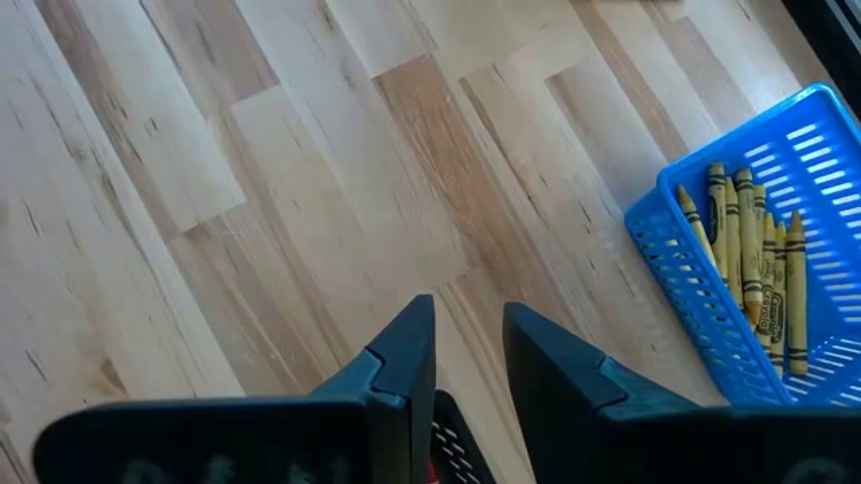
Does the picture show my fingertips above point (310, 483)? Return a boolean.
True
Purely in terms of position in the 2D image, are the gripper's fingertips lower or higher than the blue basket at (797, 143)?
Lower
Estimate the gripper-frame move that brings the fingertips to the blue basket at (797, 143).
Right: 185 mm, up: 24 mm, forward: 144 mm
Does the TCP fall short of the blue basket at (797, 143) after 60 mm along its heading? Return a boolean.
True
